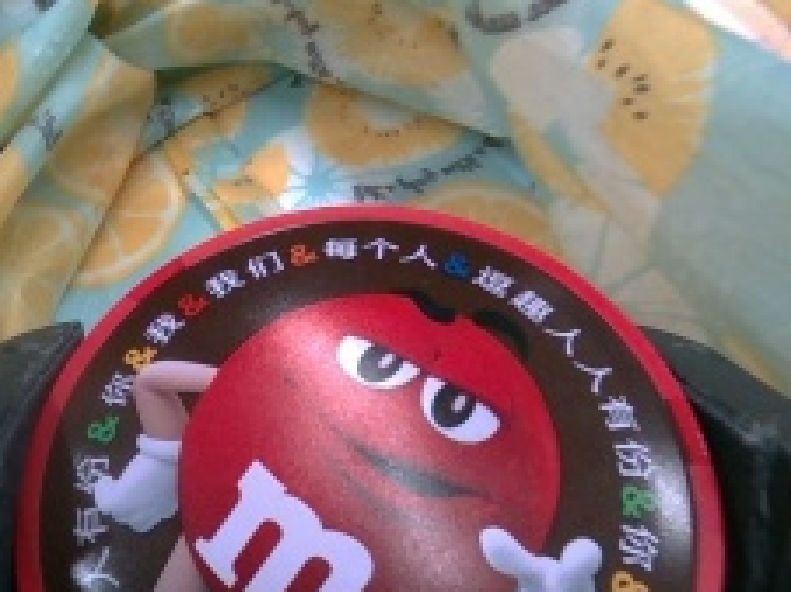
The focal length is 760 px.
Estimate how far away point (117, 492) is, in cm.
7.5
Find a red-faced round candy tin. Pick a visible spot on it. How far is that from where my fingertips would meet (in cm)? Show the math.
Where the fingertips would meet: at (359, 394), depth ≈ 11.2 cm
Red-faced round candy tin: at (369, 541), depth ≈ 7.0 cm
Ahead = object depth - fingertip depth = 7.0 - 11.2 = -4.2 cm
Right of the fingertips ≈ -0.2 cm
Down from the fingertips ≈ 1.1 cm
Straight-line distance = sqrt(ahead^2 + right^2 + down^2) = sqrt((-4.2)^2 + (-0.2)^2 + 1.1^2) = 4.3 cm
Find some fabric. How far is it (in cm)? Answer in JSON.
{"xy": [715, 106], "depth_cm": 10.4}
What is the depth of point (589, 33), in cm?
11.7
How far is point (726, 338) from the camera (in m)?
0.113
